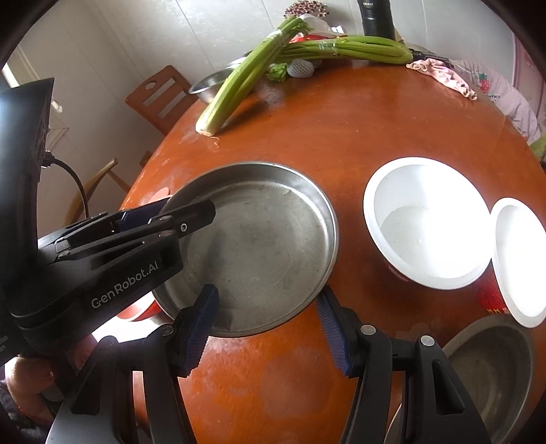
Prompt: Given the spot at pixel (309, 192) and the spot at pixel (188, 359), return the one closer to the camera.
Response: the spot at pixel (188, 359)

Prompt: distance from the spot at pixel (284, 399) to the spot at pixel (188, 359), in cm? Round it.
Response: ~11 centimetres

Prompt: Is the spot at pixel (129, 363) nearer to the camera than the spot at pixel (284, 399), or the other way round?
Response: the spot at pixel (129, 363)

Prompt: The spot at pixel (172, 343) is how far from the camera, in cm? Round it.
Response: ~7 centimetres

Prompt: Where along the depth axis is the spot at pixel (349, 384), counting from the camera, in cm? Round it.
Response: ~12 centimetres

